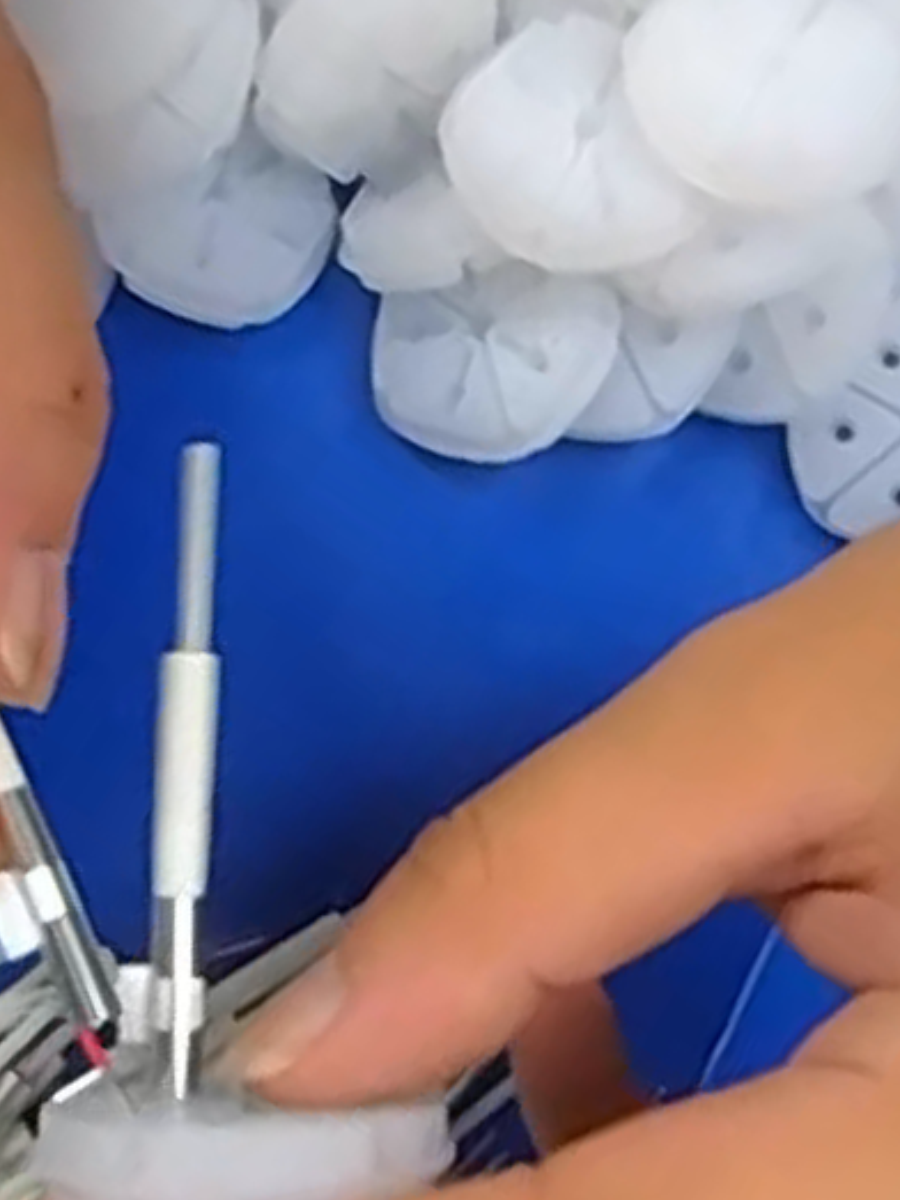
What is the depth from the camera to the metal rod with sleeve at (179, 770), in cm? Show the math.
Edges: (196, 441), (171, 1098)
True size parallel to the image plane ≈ 6.6 cm
Size in the image = sqrt((196 - 171)^2 + (1098 - 441)^2) = 657 px
Focal length ≈ 1680 px
Depth = focal length * true size / size in the image = 1680 * 6.6 / 657 = 16.9 cm
